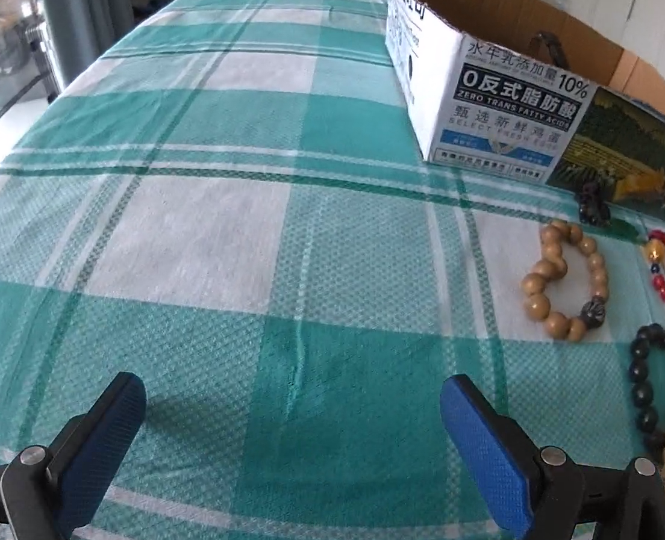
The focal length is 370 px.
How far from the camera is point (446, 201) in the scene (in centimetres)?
18.5

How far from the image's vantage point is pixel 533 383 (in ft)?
0.425

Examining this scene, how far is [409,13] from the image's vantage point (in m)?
0.183

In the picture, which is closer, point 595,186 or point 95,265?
point 95,265

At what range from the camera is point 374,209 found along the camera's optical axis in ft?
0.572

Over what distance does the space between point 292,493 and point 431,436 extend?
1.95 inches

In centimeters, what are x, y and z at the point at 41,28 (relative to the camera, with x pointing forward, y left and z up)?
(96.5, 120.2, 106.1)

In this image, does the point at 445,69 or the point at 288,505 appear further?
the point at 445,69

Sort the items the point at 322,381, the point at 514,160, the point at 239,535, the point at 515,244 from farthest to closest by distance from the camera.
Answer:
the point at 514,160
the point at 515,244
the point at 322,381
the point at 239,535

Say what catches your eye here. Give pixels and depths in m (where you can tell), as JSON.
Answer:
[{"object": "wooden bead bracelet", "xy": [565, 290]}, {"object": "open cardboard box", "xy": [505, 115], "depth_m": 0.173}, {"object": "black bead bracelet", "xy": [653, 380]}]

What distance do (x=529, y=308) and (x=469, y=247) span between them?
4.1cm

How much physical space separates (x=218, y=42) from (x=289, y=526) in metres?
0.365

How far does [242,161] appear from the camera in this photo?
0.185 m

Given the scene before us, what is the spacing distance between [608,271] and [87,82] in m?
0.406

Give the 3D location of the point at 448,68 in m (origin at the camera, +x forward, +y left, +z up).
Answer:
(0.158, -0.060, 0.098)

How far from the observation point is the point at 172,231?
0.151 m

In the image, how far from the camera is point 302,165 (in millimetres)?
188

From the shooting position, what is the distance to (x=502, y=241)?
175 mm
